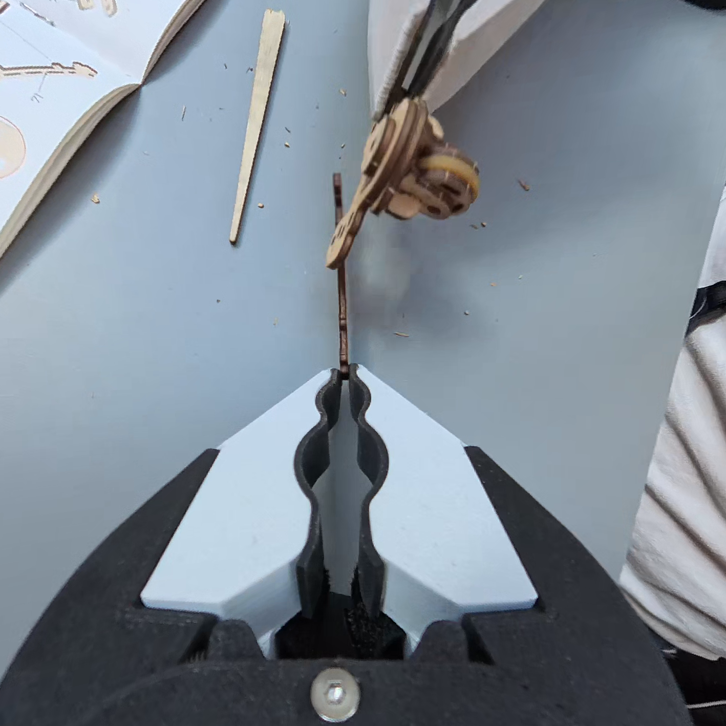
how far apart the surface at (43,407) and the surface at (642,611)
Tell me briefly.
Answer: Best guess: 387 millimetres.
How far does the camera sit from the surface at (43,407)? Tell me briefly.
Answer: 136 millimetres or so.
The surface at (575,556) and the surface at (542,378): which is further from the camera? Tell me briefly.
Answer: The surface at (542,378).
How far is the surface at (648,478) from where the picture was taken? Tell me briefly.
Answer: Maybe 252 millimetres.
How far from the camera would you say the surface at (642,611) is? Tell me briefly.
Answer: About 290 millimetres from the camera.
